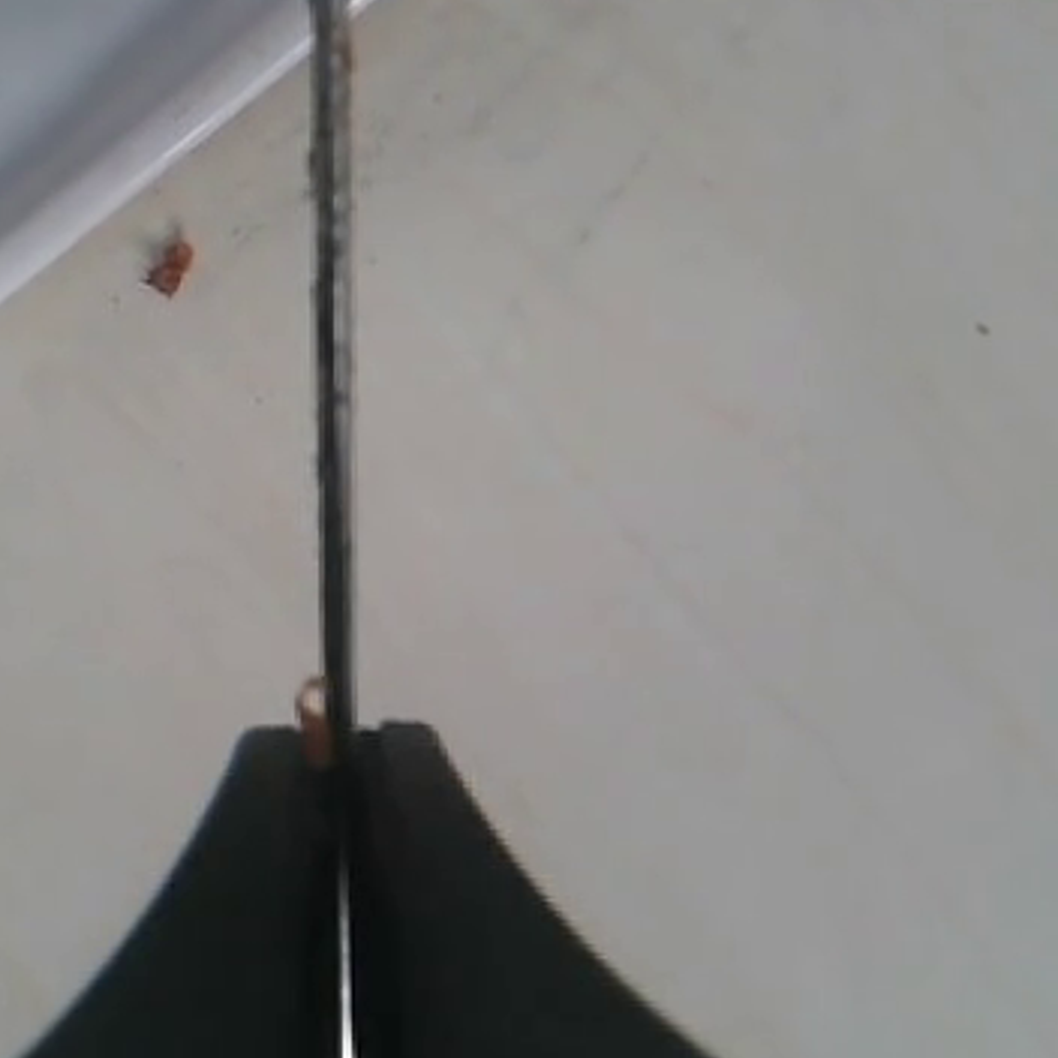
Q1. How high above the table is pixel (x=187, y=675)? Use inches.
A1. 0.0 in

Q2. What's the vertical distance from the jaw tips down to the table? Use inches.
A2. 3.2 in

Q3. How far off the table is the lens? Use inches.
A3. 7.7 in

